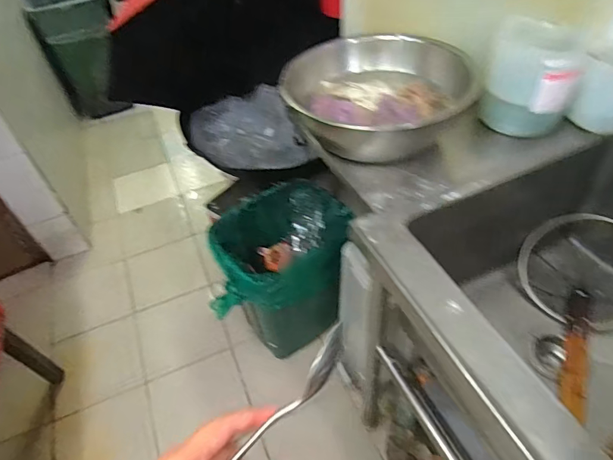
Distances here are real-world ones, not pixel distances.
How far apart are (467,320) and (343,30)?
66.7 cm

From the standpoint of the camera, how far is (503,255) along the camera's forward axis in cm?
99.5

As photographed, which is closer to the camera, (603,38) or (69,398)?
(603,38)

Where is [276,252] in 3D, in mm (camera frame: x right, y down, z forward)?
(-100, 74, 1398)

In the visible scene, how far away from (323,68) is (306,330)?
2.942 ft

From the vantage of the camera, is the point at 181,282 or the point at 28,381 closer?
the point at 28,381

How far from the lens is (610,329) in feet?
2.726

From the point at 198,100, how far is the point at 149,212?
632 mm

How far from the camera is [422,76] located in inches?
31.11

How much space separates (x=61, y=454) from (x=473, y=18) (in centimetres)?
156.0

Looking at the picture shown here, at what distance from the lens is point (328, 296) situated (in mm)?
1410

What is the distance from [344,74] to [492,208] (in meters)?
0.463

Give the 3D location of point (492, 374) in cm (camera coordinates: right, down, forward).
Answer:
(22.6, 17.6, 51.1)

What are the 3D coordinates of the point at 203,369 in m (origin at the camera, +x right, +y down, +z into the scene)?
(-0.374, 0.505, 1.519)

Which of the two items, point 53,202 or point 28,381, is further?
point 53,202

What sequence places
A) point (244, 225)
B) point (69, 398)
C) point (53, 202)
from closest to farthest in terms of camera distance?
point (244, 225)
point (69, 398)
point (53, 202)

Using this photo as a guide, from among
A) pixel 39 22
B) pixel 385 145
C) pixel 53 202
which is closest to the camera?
pixel 385 145

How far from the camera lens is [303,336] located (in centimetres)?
143.2

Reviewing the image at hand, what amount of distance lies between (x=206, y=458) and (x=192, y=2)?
4.608 feet

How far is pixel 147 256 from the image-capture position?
177.6 cm

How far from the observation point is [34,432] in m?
1.286

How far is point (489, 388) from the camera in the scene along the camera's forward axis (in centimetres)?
50.0

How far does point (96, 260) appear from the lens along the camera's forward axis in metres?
1.697
